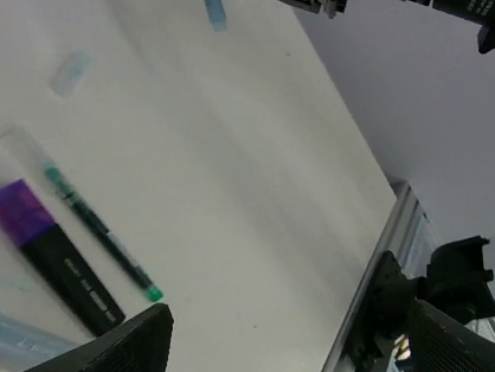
Query: Along the horizontal axis, does the highlighter located at 17,210 sit right of the gripper?
a) No
b) Yes
Result: a
Query: Quick check: if the gripper pushes 0.06 metres straight ahead, do the fingertips go beyond the highlighter located at 17,210?
a) Yes
b) No
Result: b
